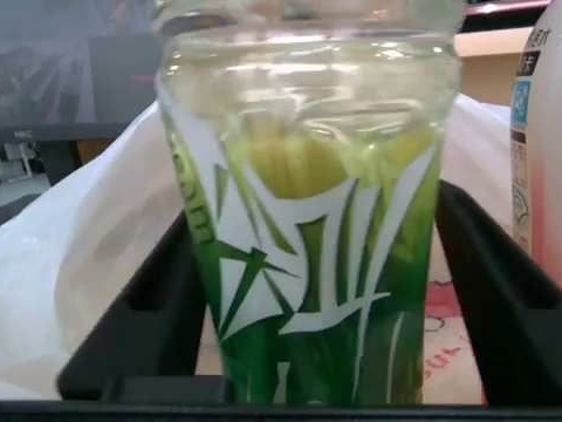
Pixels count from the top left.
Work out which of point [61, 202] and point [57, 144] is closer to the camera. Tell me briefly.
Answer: Of point [57, 144] and point [61, 202], the one nearer the lens is point [61, 202].
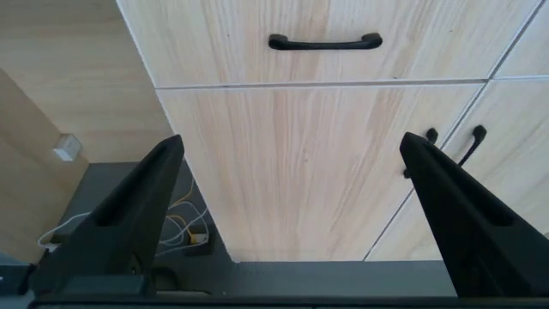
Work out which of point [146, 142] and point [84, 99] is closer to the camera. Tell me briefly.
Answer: Of point [84, 99] and point [146, 142], the one nearer the lens is point [84, 99].
